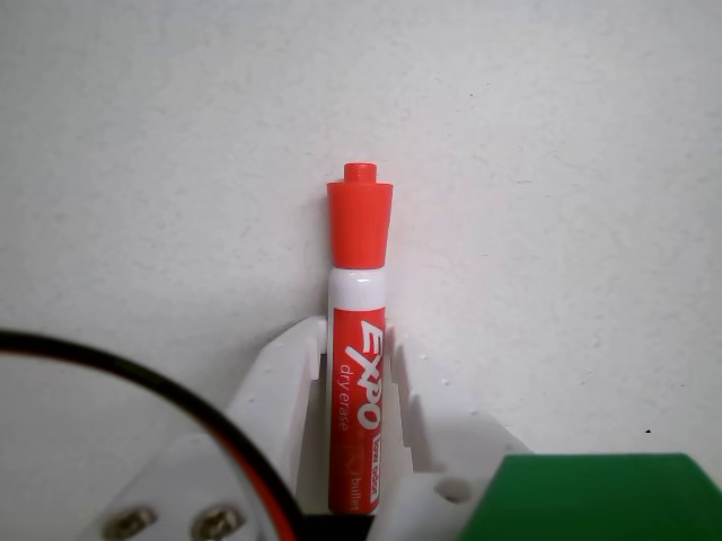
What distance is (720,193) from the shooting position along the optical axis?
4.44 inches

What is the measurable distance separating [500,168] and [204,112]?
90mm

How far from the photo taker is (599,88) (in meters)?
0.110

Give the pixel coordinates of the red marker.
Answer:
(358, 337)

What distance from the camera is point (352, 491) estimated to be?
0.419 ft

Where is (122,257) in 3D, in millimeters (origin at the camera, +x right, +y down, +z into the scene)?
(-78, -6, 129)

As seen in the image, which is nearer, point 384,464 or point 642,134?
point 642,134

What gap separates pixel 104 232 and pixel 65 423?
0.250 ft

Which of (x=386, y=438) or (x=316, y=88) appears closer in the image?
(x=316, y=88)

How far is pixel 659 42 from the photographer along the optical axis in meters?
0.106

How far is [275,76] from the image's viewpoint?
115mm

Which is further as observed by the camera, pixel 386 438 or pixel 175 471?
pixel 386 438

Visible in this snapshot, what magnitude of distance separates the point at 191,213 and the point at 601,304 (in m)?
0.132

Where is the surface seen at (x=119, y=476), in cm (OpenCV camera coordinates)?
(-9.2, 7.7, 14.9)

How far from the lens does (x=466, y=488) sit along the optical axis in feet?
0.222

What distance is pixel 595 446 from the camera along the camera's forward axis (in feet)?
0.435

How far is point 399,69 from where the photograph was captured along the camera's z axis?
113 millimetres

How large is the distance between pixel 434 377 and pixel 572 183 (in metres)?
0.070
